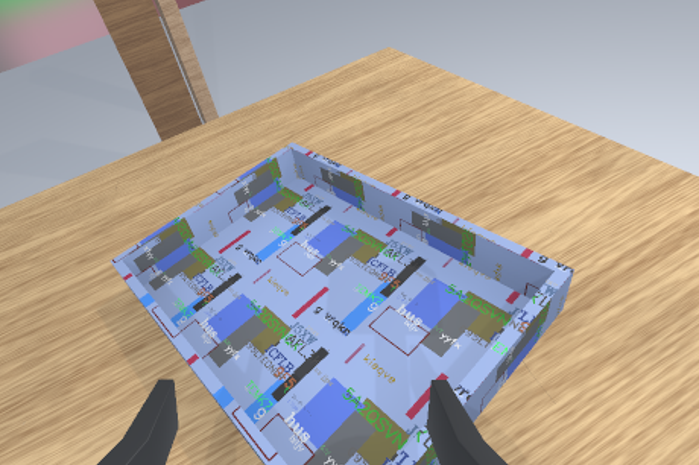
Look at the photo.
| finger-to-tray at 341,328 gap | 106 mm |
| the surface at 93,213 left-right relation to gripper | Left |
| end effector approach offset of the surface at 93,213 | 250 mm |
